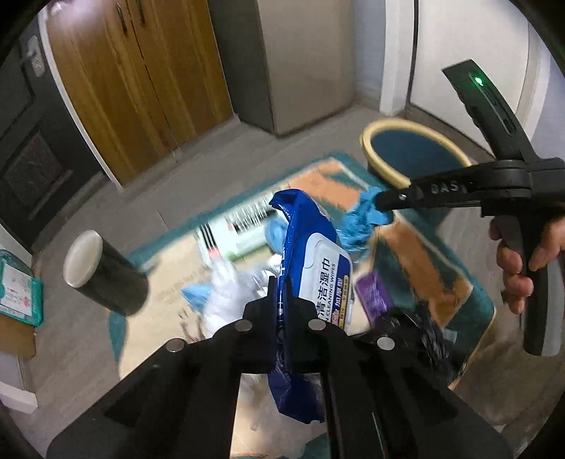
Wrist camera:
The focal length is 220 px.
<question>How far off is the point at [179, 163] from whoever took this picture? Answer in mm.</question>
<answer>Around 850 millimetres.</answer>
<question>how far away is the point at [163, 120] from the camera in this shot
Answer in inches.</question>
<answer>Close to 26.6 inches.</answer>
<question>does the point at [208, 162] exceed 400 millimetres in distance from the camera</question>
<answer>Yep</answer>
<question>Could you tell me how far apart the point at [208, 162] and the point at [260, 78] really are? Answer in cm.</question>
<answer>It's about 39.9 centimetres.</answer>
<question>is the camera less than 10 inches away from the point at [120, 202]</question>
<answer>Nope</answer>
